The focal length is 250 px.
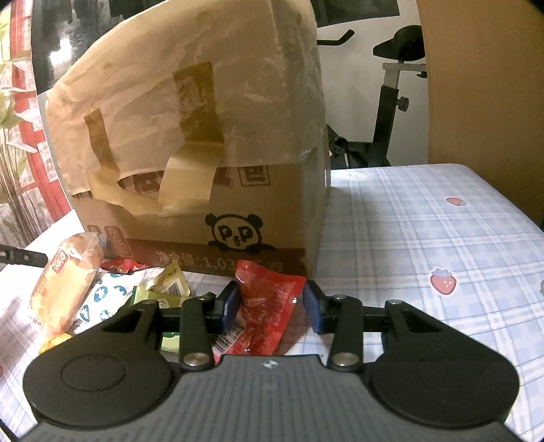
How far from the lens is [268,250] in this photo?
182mm

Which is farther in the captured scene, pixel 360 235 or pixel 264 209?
pixel 360 235

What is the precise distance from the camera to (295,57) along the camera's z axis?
0.420 feet

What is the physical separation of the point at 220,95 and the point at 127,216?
0.491ft

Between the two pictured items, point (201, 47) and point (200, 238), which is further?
point (200, 238)

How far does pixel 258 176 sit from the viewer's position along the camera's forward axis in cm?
15.4

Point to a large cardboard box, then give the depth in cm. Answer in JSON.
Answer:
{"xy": [238, 217], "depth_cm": 17.5}

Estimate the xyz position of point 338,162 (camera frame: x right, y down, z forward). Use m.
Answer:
(0.241, -0.221, 0.877)

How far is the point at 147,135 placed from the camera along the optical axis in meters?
0.158

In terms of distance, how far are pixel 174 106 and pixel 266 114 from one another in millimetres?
62

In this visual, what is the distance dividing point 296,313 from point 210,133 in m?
0.130

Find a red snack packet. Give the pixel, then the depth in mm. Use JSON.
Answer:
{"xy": [265, 306], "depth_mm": 128}

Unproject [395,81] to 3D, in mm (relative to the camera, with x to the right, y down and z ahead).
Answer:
(418, -480, 683)

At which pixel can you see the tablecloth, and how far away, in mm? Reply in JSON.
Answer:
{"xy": [425, 238], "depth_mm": 213}

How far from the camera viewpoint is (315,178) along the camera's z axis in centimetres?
19.5

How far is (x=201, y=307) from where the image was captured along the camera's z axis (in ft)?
0.290

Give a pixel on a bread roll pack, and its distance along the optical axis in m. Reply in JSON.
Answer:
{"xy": [68, 289], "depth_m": 0.151}

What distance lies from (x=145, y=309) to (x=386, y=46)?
36.29 inches

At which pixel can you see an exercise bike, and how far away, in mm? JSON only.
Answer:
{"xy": [390, 112], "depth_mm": 759}

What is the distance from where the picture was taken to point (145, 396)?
0.128 ft

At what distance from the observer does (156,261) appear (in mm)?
235
